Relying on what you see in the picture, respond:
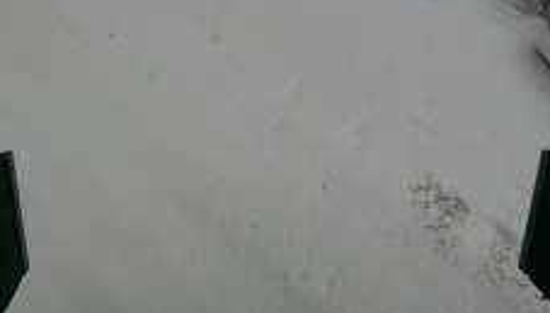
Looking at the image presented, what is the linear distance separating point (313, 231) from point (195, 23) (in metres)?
0.11

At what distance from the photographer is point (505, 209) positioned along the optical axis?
0.18 metres

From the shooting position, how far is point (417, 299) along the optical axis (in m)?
0.16

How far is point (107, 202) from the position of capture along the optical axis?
0.556ft

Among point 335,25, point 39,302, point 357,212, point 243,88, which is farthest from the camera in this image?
point 335,25

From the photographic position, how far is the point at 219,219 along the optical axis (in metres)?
0.17

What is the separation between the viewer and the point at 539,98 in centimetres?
20.5

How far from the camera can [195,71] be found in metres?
0.20

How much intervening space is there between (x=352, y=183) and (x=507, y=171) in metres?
0.05

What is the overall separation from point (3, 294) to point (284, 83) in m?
0.14

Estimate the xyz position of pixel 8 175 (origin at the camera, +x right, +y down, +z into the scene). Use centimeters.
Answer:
(-4.6, 0.3, 8.6)

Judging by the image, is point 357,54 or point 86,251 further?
point 357,54

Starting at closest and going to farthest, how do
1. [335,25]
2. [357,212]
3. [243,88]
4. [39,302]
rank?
[39,302] < [357,212] < [243,88] < [335,25]

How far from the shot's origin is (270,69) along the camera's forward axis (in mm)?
207

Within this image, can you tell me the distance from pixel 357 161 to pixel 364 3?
3.28 inches

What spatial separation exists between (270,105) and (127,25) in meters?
0.07

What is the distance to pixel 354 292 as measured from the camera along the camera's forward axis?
0.516ft

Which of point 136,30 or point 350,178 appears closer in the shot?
point 350,178

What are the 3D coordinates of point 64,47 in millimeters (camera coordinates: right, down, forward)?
(-87, -45, 209)

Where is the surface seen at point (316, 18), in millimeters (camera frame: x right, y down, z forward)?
(17, -58, 225)

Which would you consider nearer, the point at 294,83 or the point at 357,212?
the point at 357,212

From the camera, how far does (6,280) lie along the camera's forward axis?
0.278ft

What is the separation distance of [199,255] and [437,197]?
79mm
